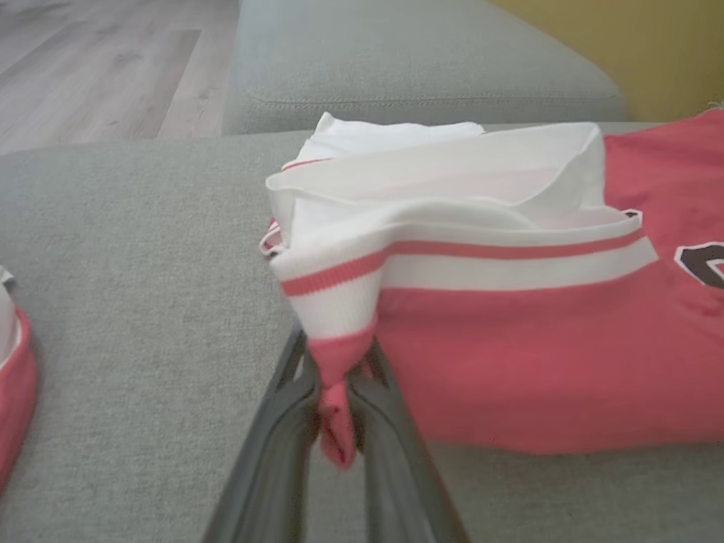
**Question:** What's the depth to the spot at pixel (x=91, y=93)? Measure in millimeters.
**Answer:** 1326 mm

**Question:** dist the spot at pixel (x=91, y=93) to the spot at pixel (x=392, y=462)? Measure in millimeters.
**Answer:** 1700 mm

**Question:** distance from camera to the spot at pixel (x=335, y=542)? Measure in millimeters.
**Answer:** 118 mm

